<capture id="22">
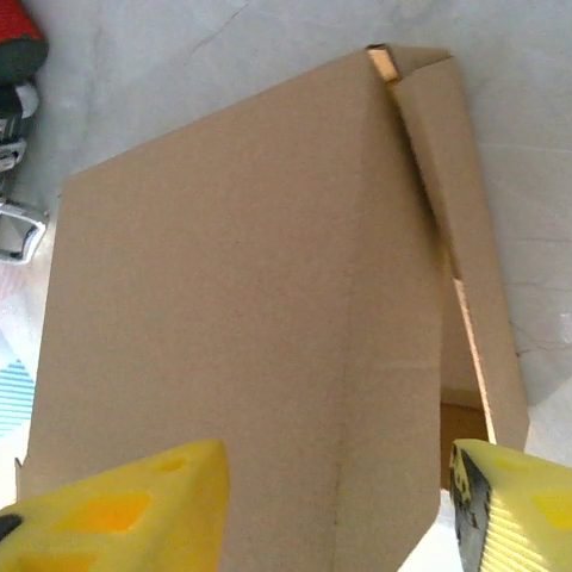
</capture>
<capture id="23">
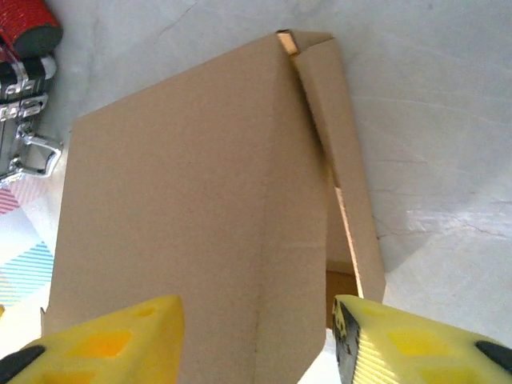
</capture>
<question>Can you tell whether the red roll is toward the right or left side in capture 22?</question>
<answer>left</answer>
